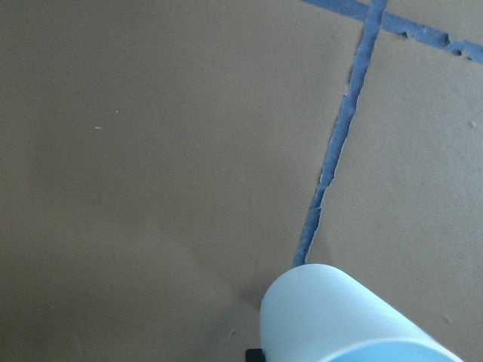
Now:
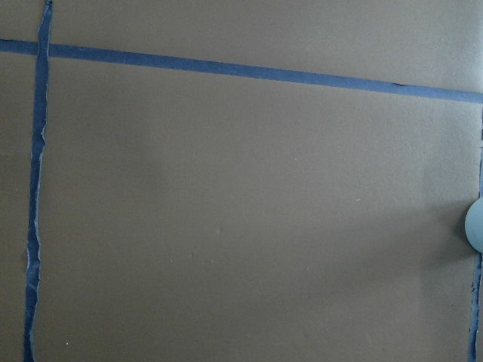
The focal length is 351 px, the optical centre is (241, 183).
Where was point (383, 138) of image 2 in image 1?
[162, 40]
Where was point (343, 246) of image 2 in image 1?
[57, 197]
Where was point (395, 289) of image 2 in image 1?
[136, 283]
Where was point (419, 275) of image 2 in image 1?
[183, 273]
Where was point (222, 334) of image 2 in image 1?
out of view
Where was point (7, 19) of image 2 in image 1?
out of view
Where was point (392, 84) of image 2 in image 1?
out of view
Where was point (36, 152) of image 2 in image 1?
out of view
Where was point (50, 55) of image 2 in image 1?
out of view
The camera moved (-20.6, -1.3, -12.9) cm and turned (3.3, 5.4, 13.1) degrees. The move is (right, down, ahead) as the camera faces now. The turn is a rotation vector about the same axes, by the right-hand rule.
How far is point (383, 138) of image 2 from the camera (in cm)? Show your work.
In image 1: (162, 40)
Lens distortion: small
Corrected for the turn = (162, 40) rotated by (-3.3, -5.4, -13.1) degrees = (100, 84)
Shift in x = 100 - 383 = -283 px
Pixels from centre = 100 - 241 = -141 px
Depth = (focal length * move right - pixels from centre * move ahead) / shift = (351 * (-20.6) - (-141) * (-12.9)) / (-283) = (-7230.6 - 1818.9) / (-283) = -9049.5 / (-283) = 32.0 cm
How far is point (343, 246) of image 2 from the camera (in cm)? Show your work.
In image 1: (57, 197)
Lens distortion: small
Corrected for the turn = (57, 197) rotated by (-3.3, -5.4, -13.1) degrees = (22, 267)
Shift in x = 22 - 343 = -321 px
Pixels from centre = 22 - 241 = -219 px
Depth = (focal length * move right - pixels from centre * move ahead) / shift = (351 * (-20.6) - (-219) * (-12.9)) / (-321) = (-7230.6 - 2825.1) / (-321) = -10055.7 / (-321) = 31.3 cm
